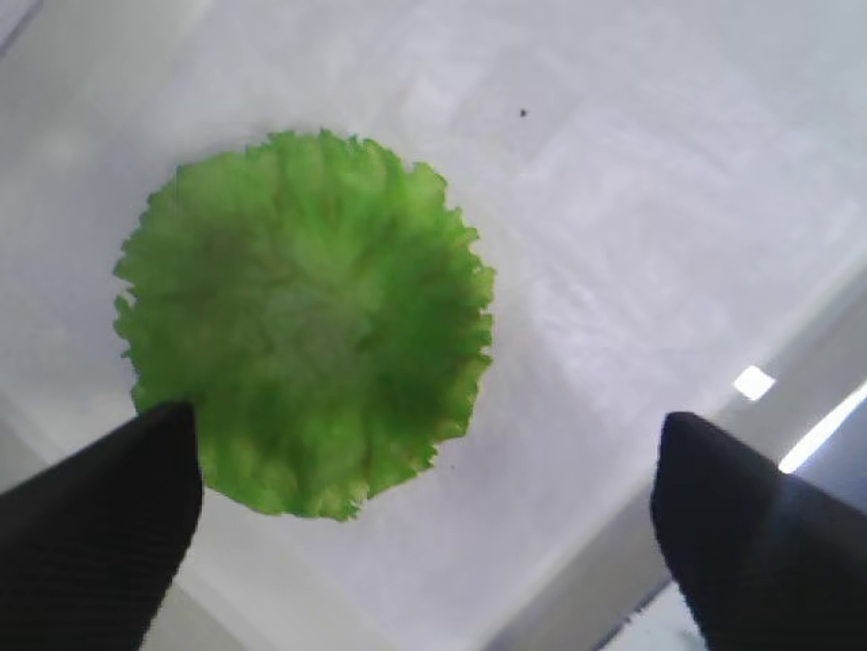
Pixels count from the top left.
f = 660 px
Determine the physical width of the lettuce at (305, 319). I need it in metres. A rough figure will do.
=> About 0.12 metres
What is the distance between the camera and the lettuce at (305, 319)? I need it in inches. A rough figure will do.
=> About 8 inches
